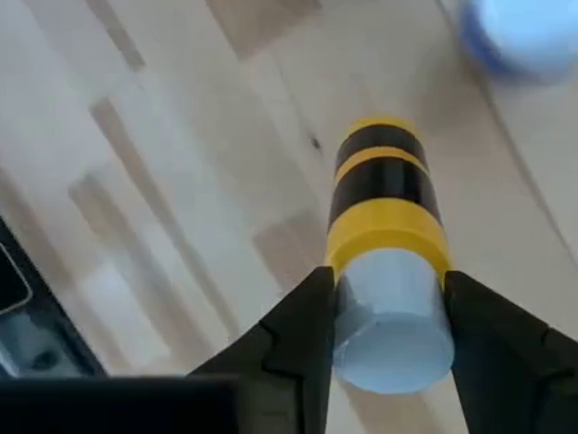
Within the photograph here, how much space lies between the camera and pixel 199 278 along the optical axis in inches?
9.97

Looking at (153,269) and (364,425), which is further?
(153,269)

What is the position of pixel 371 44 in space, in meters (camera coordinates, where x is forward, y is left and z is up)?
(0.188, -0.036, 0.074)

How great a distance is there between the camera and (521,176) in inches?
7.04

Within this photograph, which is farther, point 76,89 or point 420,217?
point 76,89

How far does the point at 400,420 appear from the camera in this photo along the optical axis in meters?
0.232

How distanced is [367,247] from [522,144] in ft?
0.388

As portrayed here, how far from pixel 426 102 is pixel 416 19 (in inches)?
1.32

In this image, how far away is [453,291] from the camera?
0.088 meters

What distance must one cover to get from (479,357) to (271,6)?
0.176 metres

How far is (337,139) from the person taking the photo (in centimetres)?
20.4

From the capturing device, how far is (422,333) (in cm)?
8.2

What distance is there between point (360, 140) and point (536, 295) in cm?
11.9

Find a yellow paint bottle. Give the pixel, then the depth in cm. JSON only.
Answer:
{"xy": [383, 224], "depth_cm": 9.9}

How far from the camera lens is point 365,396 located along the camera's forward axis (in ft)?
0.773

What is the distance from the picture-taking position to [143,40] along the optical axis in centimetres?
22.7

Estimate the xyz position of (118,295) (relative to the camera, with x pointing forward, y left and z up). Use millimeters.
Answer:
(278, 98, -46)

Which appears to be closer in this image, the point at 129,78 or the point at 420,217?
the point at 420,217
